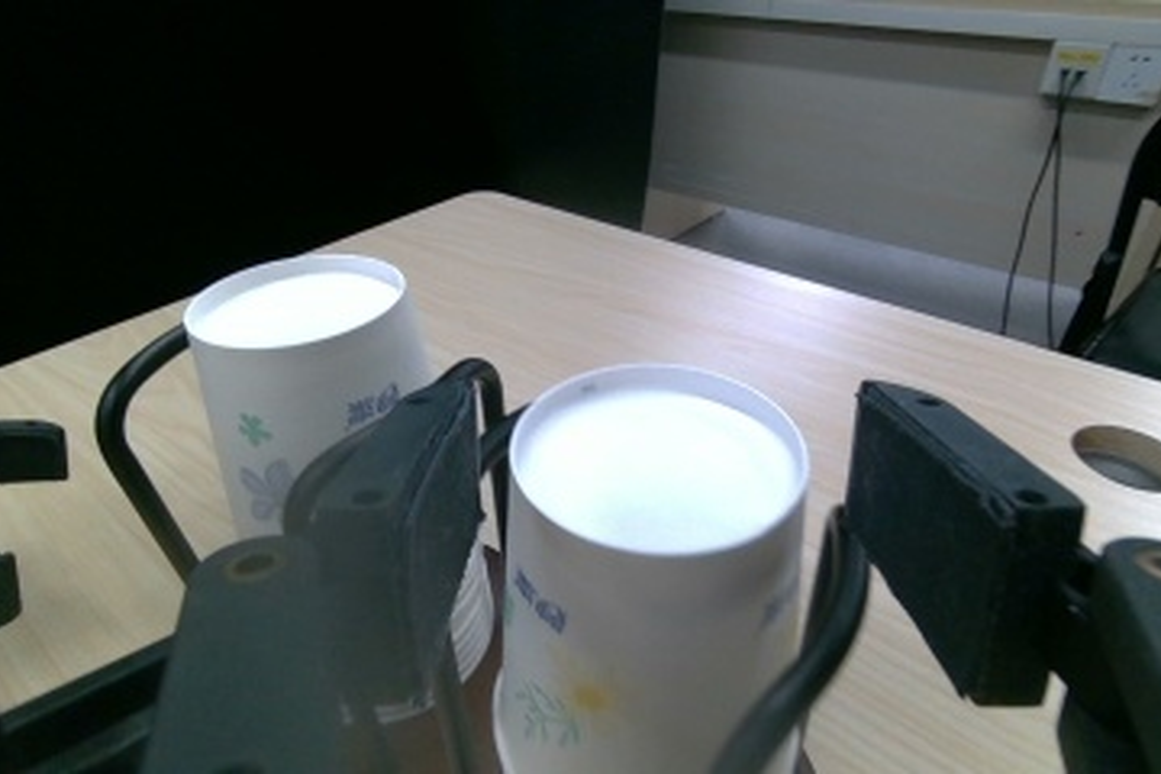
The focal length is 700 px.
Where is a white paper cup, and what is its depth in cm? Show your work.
Pixel: (659, 469)
Opposite edges: (508, 564), (798, 581)
Size in the image = √((798 − 508)² + (581 − 564)²) = 290 px
Physical size ≈ 5.1 cm
Distance = focal length × physical size ÷ size in the image = 700 × 5.1 ÷ 290 = 12.3 cm
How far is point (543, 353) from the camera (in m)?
0.426
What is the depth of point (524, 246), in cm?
55.6
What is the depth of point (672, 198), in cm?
193.1
